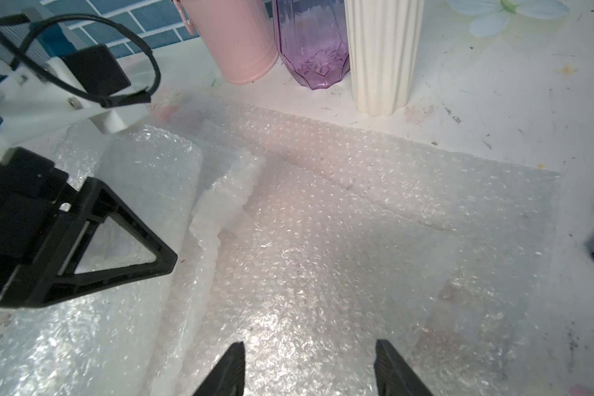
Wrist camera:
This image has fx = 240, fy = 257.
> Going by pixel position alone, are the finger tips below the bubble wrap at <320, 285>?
yes
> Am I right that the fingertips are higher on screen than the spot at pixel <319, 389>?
yes
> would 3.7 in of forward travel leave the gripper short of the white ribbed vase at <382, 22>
yes
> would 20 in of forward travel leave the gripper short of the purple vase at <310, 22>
no
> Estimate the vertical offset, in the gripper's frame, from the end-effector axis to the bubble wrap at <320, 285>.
1.9 in down
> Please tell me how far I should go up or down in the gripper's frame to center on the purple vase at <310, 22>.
5.7 in up
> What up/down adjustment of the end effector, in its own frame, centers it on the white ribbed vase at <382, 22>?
5.1 in up
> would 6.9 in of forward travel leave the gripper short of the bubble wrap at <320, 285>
no
